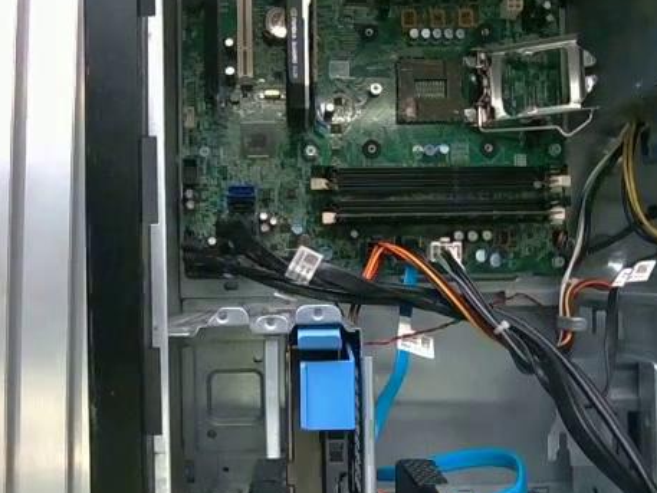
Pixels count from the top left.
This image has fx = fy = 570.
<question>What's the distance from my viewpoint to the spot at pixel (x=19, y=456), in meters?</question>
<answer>0.358 m</answer>
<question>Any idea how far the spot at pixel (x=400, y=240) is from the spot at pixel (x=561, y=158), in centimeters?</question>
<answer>11.9 cm</answer>
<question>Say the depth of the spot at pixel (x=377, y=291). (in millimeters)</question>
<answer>297 mm</answer>
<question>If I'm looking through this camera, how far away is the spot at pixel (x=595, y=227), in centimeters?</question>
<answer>38.2 cm</answer>
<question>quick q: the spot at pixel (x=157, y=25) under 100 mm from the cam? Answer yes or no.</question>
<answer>no</answer>
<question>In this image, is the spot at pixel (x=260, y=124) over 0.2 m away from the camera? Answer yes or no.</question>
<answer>yes</answer>
